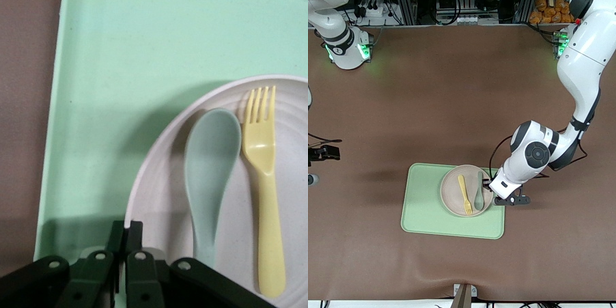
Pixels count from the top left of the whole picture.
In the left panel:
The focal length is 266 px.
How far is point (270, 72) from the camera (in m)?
0.19
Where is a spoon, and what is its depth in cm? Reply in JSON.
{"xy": [209, 165], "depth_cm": 16.6}
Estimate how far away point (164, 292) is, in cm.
10.7
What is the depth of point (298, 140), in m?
0.19
